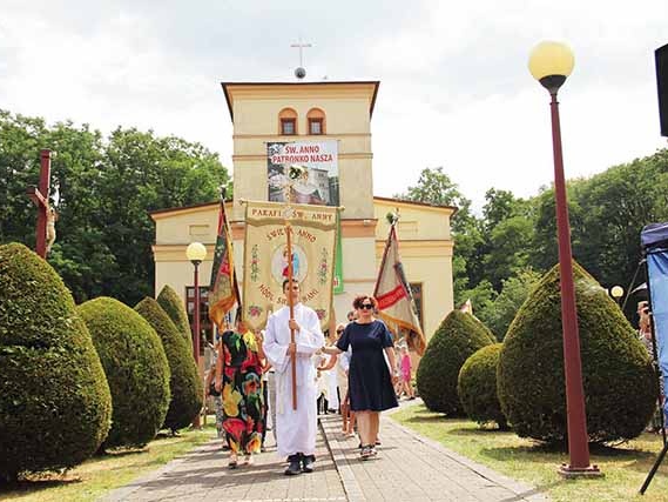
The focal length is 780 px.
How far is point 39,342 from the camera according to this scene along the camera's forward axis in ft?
29.7

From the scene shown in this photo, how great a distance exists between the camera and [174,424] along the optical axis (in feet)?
53.1

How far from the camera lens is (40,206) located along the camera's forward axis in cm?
1063

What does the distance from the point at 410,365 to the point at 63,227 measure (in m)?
26.6

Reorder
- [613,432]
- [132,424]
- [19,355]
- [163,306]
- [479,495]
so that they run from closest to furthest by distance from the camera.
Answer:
[479,495]
[19,355]
[613,432]
[132,424]
[163,306]

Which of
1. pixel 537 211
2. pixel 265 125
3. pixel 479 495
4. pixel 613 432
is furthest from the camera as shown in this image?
pixel 537 211

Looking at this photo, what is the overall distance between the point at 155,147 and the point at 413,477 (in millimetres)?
45447

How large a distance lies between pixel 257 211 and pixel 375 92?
2694 centimetres

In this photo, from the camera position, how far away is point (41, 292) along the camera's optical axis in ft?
30.5

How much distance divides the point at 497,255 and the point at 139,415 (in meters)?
57.3

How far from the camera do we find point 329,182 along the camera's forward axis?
3584cm

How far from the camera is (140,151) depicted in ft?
167

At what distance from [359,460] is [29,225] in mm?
40073

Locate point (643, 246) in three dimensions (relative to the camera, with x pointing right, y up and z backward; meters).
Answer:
(4.04, 0.06, -10.20)

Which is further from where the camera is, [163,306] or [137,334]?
[163,306]

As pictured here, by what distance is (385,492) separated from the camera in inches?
310

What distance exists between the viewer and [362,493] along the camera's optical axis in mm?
7749

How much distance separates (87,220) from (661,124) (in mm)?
46219

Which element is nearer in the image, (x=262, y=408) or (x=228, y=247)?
(x=262, y=408)

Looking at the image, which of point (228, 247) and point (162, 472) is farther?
point (228, 247)

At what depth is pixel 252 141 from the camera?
36402 millimetres

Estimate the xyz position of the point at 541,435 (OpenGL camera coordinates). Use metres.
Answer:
(2.88, -2.55, -10.80)

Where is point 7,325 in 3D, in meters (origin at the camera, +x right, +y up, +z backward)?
(-3.74, -0.85, -8.89)
